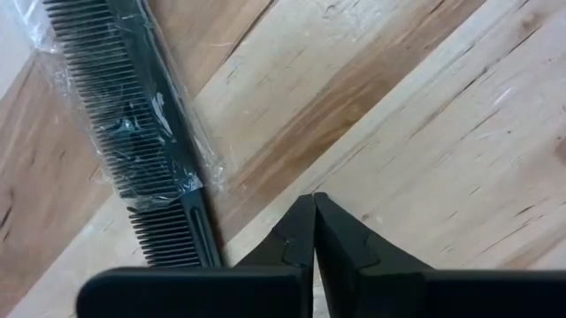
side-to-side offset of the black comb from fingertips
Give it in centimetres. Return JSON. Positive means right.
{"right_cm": -4.1}
